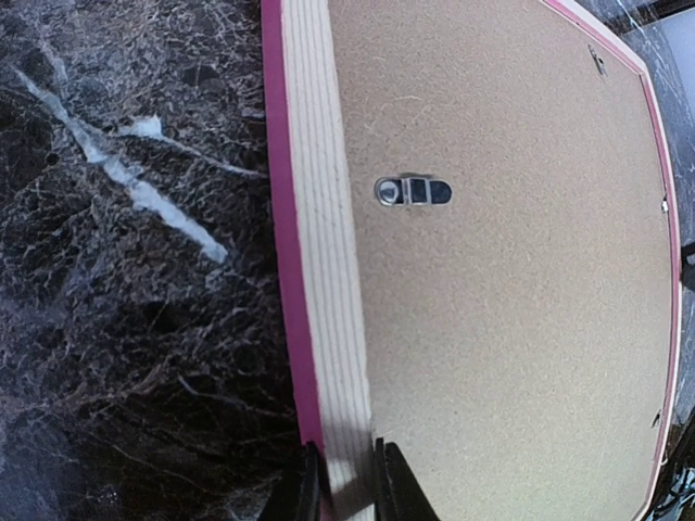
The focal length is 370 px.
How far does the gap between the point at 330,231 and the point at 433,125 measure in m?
0.057

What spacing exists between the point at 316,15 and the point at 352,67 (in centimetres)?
2.1

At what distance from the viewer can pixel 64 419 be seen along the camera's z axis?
7.4 cm

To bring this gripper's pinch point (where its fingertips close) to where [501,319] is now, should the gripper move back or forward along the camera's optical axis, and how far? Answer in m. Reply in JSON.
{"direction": "forward", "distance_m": 0.030}

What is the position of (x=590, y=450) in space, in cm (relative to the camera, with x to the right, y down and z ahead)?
(13.9, 10.4, 15.4)

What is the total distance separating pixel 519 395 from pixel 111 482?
0.142 metres

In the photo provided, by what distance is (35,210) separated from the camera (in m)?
0.073

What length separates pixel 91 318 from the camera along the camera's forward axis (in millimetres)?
79

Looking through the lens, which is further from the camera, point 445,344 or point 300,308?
point 445,344

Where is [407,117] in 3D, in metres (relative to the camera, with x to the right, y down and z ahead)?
(0.022, -0.045, 0.110)

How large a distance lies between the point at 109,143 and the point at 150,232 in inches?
1.06

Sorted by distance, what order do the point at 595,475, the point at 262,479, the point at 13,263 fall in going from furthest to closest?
the point at 595,475, the point at 262,479, the point at 13,263

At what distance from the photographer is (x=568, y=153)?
5.74 inches

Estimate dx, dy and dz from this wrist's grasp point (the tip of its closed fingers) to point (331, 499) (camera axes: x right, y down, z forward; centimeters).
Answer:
(-0.4, 0.6, -1.2)

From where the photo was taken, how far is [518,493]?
0.127 m

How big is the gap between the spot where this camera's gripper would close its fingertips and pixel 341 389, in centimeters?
2.6

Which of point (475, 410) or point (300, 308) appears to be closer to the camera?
point (300, 308)

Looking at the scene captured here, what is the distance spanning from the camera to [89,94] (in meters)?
0.078

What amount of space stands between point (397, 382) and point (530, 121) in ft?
0.387

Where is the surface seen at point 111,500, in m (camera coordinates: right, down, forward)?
(-0.064, 0.068, 0.077)

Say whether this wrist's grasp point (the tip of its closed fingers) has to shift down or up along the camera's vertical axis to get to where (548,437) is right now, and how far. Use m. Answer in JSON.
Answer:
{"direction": "down", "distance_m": 0.024}

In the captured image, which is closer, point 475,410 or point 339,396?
point 339,396

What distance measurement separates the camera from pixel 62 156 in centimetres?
7.6

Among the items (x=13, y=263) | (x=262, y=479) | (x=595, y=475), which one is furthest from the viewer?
(x=595, y=475)

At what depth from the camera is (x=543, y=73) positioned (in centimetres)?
14.3

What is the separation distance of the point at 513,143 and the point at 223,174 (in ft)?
0.351

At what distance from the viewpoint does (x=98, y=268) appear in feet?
0.264
